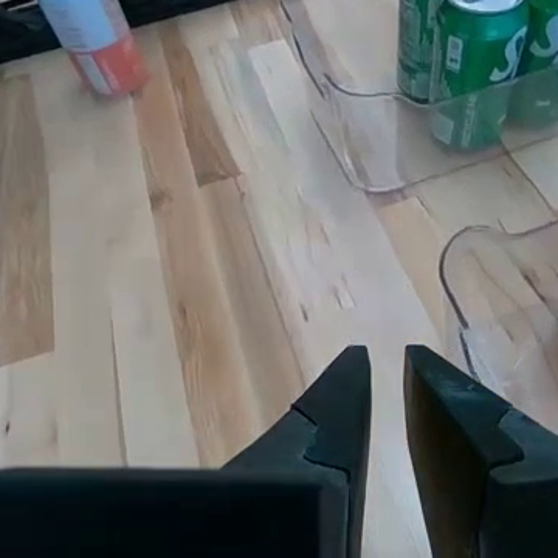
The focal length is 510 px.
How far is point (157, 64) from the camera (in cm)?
55.0
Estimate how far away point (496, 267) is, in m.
0.374
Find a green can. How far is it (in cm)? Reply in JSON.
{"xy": [481, 30], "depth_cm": 34.0}
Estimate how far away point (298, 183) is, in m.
0.436
